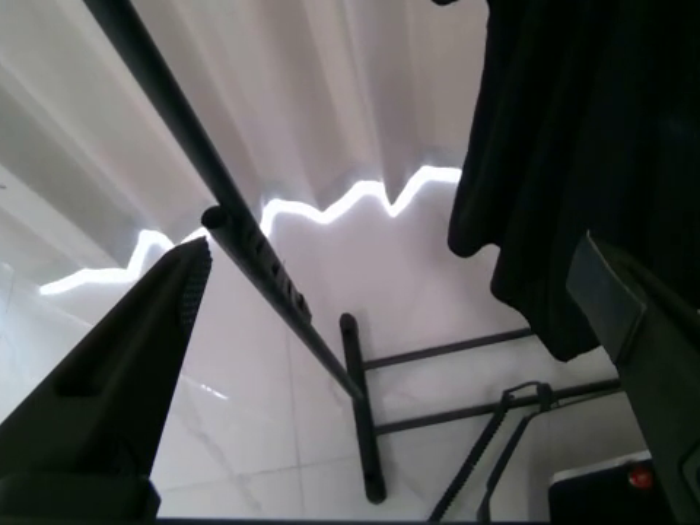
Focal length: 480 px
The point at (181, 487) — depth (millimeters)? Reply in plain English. In this image, the depth of the point at (181, 487) is roughly 1007 mm.
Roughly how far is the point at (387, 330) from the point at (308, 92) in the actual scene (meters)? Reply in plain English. The distance from the point at (387, 330) to the point at (308, 92) is 0.56 m.
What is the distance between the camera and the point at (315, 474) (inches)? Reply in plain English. Along the camera's viewing axis, the point at (315, 474) is 39 in out.
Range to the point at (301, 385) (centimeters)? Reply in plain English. From the viewpoint of this photo, the point at (301, 385) is 109 cm away.
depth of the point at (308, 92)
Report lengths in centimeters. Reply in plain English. The z-distance from the camera to the point at (308, 92) is 100 cm.
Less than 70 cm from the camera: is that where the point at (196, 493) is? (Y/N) N.
